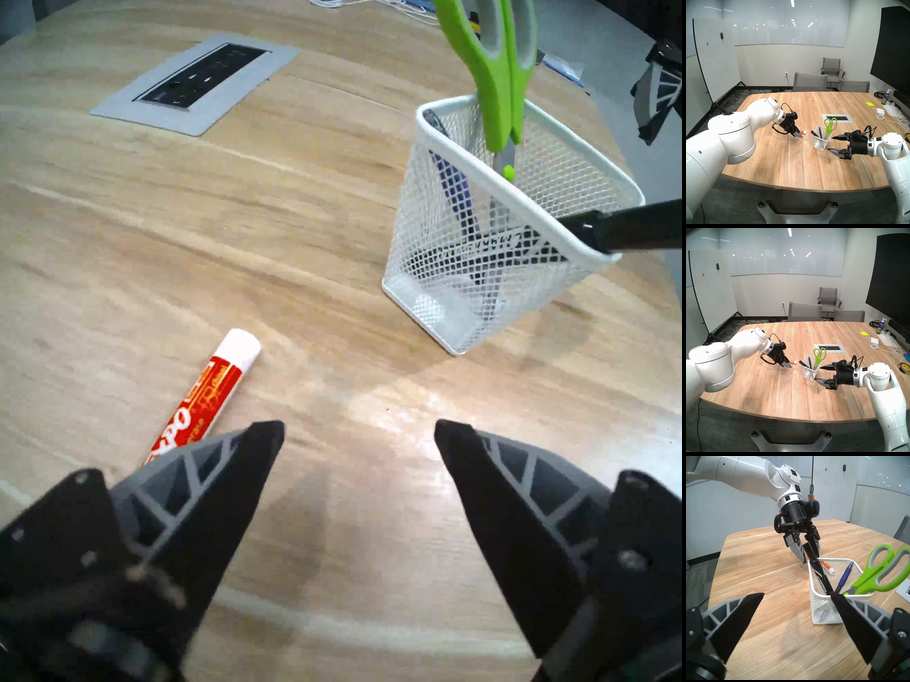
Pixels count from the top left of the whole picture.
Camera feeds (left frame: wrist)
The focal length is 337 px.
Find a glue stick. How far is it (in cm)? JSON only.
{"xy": [209, 398], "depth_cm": 14.6}
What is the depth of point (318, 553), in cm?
14.0
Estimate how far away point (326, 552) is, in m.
0.141
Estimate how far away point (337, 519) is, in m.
0.148
